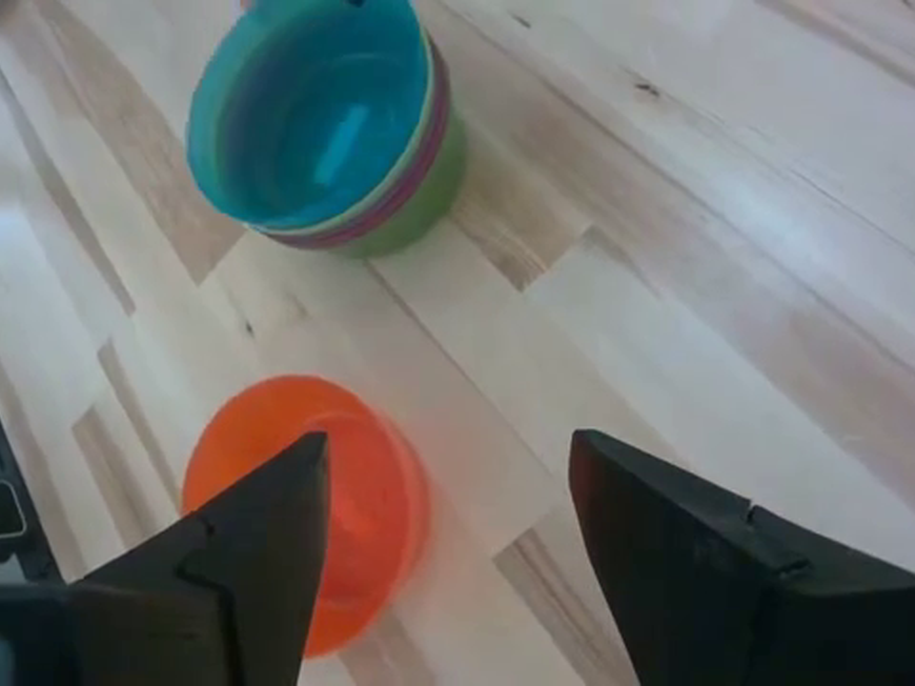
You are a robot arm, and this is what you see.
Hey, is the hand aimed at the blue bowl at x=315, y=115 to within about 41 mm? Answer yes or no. No.
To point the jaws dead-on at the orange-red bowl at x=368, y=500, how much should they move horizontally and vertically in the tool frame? Left by 21 mm / down by 117 mm.
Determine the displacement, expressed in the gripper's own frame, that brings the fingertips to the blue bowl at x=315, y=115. Left by 51 mm / up by 56 mm / forward by 251 mm.
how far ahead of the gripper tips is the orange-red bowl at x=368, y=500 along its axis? About 154 mm.
